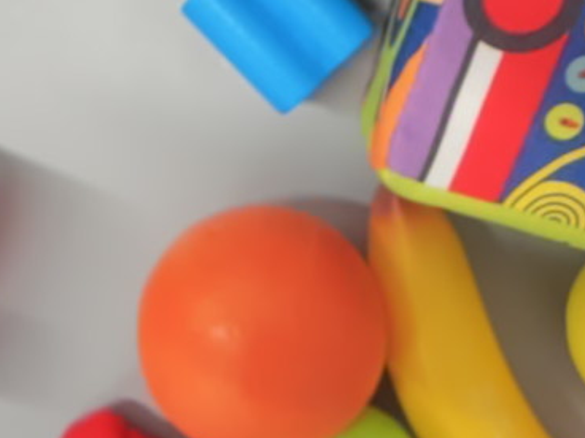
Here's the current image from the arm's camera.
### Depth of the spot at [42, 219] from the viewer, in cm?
It's about 27 cm away.

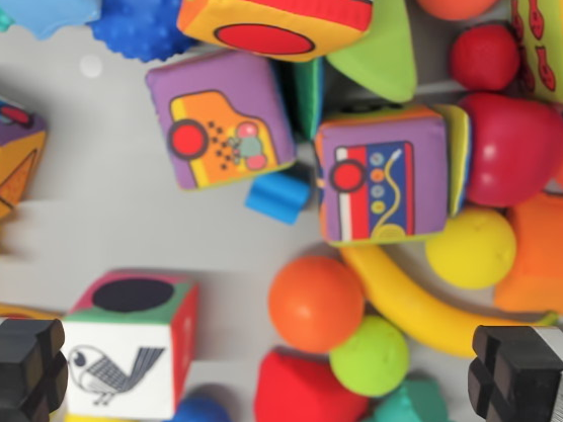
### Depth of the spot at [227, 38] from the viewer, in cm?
It's about 26 cm away.

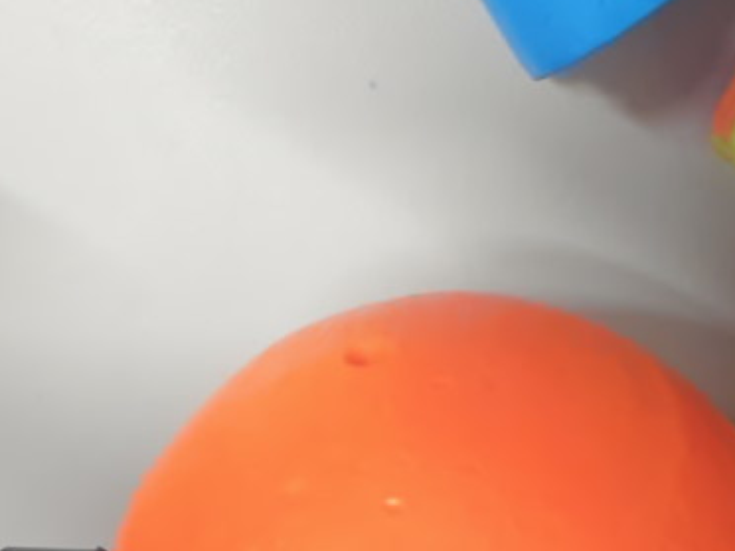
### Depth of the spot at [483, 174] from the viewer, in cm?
It's about 13 cm away.

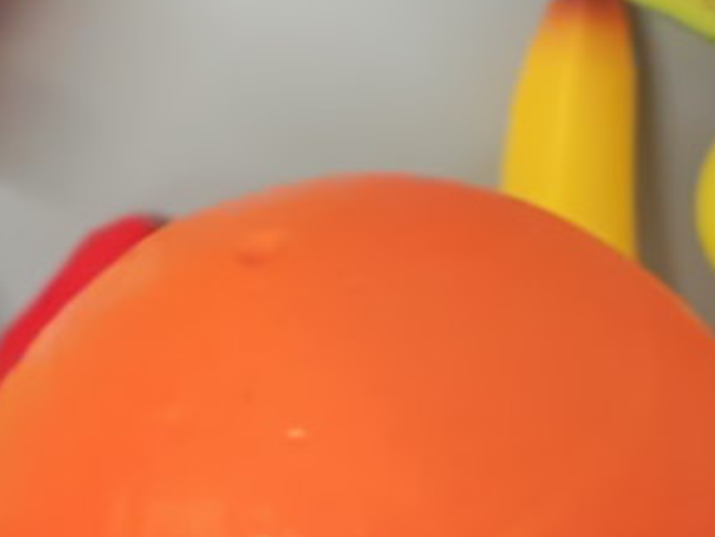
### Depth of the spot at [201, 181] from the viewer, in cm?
It's about 35 cm away.

